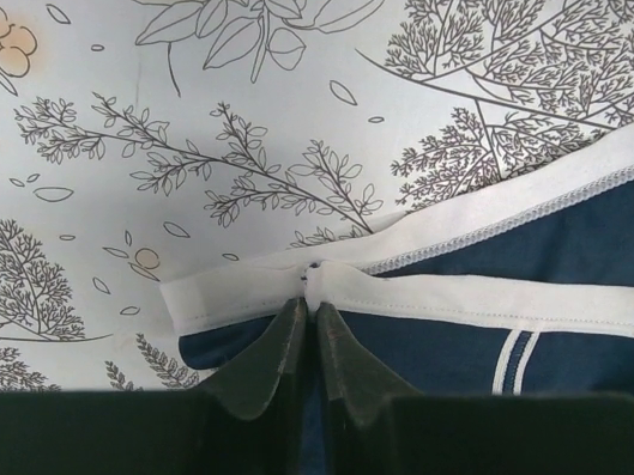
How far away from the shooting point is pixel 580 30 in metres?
0.117

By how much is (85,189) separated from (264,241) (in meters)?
0.053

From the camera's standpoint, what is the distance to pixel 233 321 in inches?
6.06

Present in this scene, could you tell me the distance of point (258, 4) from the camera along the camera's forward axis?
11.4 cm

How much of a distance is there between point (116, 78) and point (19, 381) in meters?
0.117

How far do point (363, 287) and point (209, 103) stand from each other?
2.79 inches

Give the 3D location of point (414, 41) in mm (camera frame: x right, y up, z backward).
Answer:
(24, 49, -118)

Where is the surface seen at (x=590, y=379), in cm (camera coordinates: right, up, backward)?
(9.6, -5.0, -16.2)

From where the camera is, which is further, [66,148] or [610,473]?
[66,148]

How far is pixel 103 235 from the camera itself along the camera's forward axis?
0.141 metres

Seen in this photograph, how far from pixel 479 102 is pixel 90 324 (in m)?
0.138

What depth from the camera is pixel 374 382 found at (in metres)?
0.083

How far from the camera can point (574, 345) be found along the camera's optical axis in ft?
0.510

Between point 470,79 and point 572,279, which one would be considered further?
point 572,279

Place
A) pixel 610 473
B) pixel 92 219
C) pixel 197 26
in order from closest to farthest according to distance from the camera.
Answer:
1. pixel 610 473
2. pixel 197 26
3. pixel 92 219

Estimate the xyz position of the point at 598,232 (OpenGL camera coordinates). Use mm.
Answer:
(83, 1, -138)

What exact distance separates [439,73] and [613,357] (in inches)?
4.53

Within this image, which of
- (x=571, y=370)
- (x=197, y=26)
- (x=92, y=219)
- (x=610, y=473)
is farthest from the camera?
(x=571, y=370)

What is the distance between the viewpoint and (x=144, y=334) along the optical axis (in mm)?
157

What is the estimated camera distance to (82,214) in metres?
0.138

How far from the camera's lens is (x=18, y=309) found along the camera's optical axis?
0.153 metres

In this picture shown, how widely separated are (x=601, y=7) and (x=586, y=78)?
0.053ft

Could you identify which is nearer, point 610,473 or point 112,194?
point 610,473
